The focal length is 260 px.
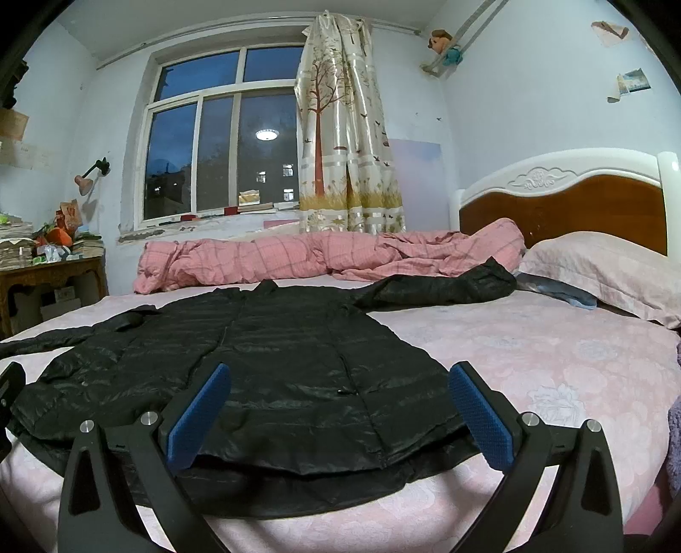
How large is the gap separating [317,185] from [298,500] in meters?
1.41

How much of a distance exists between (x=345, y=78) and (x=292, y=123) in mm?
505

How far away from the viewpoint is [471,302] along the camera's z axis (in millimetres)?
593

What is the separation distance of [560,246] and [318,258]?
38.59 inches

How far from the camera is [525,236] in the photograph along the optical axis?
1.01 m

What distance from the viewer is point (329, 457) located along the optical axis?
14.0cm

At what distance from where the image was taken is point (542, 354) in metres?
0.27

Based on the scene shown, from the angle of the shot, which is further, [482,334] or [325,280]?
[325,280]

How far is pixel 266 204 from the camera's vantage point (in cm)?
145.9

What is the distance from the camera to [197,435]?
7.0 cm

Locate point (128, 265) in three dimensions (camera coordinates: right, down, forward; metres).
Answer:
(-1.371, -0.140, 1.282)

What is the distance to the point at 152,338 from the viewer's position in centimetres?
37.6

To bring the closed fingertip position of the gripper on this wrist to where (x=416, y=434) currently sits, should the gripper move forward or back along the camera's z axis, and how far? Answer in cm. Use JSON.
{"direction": "forward", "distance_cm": 3.0}

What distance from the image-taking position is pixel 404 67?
4.680 ft

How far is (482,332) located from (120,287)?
75.59 inches

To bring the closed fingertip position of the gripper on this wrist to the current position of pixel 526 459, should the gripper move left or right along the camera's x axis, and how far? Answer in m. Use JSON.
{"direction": "right", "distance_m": 0.049}

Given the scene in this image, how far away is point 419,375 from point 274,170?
1.64 m

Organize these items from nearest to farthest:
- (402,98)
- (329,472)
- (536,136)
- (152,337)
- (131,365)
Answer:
(329,472), (131,365), (152,337), (536,136), (402,98)

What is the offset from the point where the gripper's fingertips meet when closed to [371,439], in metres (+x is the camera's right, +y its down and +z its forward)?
(0.021, 0.070, 0.031)

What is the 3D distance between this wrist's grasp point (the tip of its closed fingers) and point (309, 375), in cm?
15.8

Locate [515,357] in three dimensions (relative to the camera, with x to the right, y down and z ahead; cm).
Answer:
(22.9, 9.3, 27.9)

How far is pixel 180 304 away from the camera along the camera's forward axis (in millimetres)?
608

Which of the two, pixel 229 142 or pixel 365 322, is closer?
pixel 365 322

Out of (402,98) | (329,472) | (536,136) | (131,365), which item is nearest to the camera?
(329,472)

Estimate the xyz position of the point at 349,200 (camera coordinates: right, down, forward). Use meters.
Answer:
(0.048, -0.464, 1.358)

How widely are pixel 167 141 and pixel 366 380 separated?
2.05 m

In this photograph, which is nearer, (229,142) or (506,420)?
(506,420)
